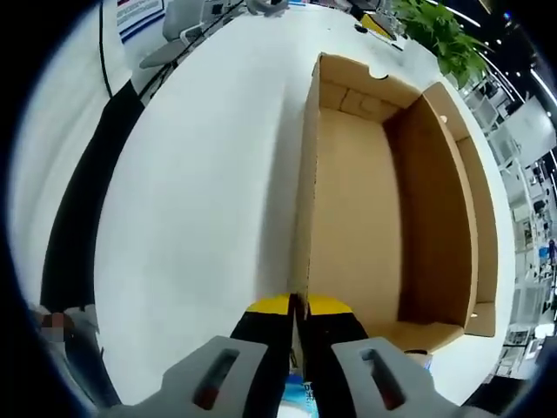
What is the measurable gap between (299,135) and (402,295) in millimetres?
232

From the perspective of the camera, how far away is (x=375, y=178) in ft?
0.691

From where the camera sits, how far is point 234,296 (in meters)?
0.152

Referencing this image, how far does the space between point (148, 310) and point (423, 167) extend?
0.348 m

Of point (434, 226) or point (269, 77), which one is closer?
point (434, 226)

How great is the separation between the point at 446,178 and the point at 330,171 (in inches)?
5.31

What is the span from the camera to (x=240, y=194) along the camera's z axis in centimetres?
18.1

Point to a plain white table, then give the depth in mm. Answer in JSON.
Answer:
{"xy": [200, 175], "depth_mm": 179}

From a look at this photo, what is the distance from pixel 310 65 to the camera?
0.905ft

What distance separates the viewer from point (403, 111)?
204mm

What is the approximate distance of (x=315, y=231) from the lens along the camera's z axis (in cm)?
17.9

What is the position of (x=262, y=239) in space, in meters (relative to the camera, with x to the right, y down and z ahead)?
(-0.028, 0.025, 0.172)

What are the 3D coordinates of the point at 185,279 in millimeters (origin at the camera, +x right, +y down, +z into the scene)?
(-102, 65, 148)

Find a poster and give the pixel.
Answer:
[135,13]

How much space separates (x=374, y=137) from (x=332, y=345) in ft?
0.853

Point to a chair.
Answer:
(178, 26)

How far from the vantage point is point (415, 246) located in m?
0.182

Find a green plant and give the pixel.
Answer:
(439, 35)

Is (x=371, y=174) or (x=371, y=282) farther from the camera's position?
(x=371, y=174)

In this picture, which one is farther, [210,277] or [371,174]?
[371,174]

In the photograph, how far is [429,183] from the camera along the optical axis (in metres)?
0.164
